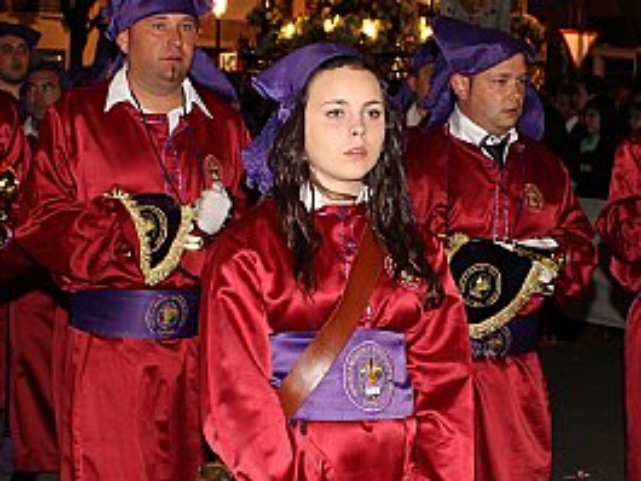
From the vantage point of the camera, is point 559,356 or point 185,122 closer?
point 185,122

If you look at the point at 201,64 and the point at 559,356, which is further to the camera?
the point at 559,356

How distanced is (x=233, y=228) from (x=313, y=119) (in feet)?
1.11

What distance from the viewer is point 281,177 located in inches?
166

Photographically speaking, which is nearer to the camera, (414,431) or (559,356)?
(414,431)

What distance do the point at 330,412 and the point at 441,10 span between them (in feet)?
25.8

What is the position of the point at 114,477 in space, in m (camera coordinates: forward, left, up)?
(5.76, 0.71, -0.82)

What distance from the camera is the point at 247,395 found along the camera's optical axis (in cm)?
395

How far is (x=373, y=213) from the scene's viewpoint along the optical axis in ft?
13.8

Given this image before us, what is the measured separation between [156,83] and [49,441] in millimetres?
3752

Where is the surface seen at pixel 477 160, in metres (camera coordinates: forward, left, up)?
(6.11, -0.58, 0.29)

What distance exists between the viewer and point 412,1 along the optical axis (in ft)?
46.3

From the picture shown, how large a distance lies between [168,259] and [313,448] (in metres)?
1.76

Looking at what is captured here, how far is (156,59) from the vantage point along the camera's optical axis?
5909 millimetres

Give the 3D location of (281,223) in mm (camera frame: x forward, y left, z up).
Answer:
(4155, 97, 42)

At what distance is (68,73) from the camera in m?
11.5

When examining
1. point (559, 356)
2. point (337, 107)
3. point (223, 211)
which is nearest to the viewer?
point (337, 107)

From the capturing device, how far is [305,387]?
3981 millimetres

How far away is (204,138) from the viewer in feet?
19.7

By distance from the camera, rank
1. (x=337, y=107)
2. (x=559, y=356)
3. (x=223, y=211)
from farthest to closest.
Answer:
(x=559, y=356), (x=223, y=211), (x=337, y=107)

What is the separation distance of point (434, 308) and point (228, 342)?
54cm

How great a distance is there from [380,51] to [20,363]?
454 centimetres

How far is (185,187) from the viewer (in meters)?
5.92
